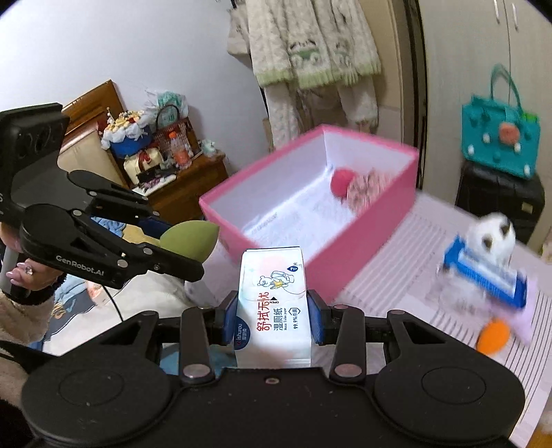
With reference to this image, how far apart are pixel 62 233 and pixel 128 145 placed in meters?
1.059

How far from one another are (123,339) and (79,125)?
4.368 ft

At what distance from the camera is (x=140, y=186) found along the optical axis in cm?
102.9

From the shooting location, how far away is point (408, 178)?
0.337 m

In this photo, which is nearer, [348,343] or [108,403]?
[108,403]

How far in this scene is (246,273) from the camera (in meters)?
0.154

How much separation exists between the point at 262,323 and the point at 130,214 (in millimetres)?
161

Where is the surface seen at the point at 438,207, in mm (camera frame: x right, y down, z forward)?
(301, -59, 390)

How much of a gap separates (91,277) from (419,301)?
0.345 meters

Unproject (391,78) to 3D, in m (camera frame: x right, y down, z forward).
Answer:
(0.559, -0.754, 0.933)

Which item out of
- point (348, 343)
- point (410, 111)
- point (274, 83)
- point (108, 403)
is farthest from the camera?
point (410, 111)

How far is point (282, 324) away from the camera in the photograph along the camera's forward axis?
12.5cm

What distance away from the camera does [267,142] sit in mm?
1611

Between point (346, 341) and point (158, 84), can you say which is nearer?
point (346, 341)

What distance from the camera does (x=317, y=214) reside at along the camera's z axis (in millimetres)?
441

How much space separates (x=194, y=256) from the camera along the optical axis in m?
0.194

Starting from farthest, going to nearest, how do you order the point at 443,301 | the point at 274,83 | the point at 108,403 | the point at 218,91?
the point at 218,91 > the point at 274,83 > the point at 443,301 > the point at 108,403

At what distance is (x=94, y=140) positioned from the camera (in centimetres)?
92.1

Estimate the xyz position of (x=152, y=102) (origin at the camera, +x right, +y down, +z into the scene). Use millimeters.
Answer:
(-583, -675, 1033)

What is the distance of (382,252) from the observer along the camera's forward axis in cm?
35.8

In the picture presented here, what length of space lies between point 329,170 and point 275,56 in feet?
1.790

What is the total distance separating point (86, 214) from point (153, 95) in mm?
1215

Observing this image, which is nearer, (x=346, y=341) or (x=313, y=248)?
(x=346, y=341)
